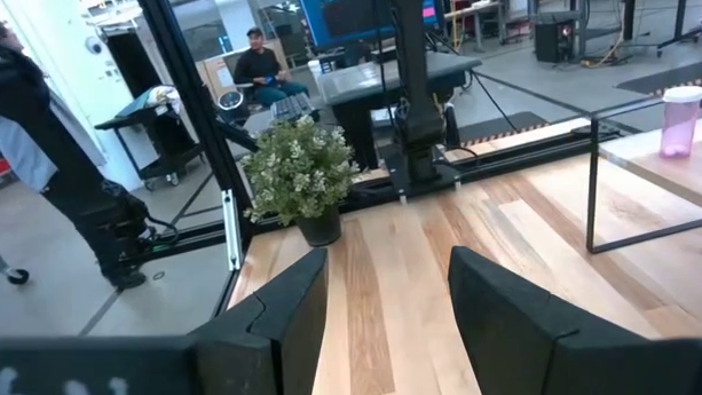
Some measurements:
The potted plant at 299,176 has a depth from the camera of 54cm.
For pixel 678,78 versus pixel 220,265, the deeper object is pixel 678,78.
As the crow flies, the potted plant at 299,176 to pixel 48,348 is 51cm.
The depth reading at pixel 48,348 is 3cm.
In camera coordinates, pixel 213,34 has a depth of 406cm.
